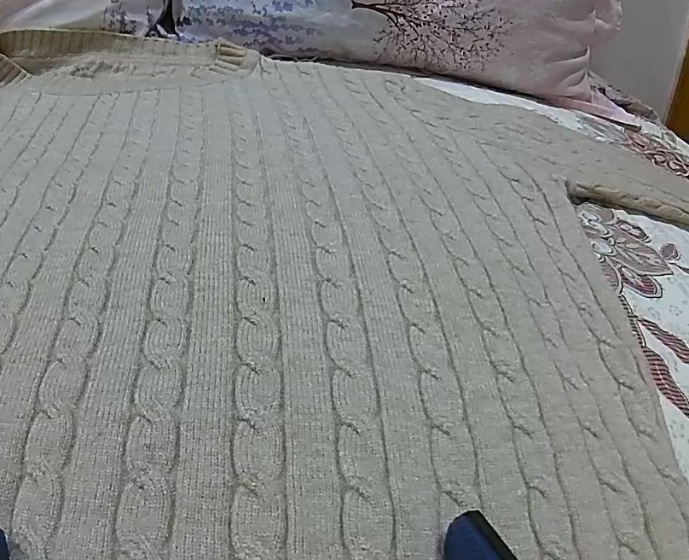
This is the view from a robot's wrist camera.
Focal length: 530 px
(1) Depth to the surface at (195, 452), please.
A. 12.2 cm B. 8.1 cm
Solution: A
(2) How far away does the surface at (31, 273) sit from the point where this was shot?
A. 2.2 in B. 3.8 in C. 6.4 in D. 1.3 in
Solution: C
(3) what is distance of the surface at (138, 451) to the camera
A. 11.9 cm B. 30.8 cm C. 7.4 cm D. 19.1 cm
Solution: A
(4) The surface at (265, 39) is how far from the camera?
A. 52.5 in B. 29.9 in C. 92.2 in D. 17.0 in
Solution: D
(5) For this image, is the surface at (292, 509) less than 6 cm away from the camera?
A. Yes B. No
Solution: B
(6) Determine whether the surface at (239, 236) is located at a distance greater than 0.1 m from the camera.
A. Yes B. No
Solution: A
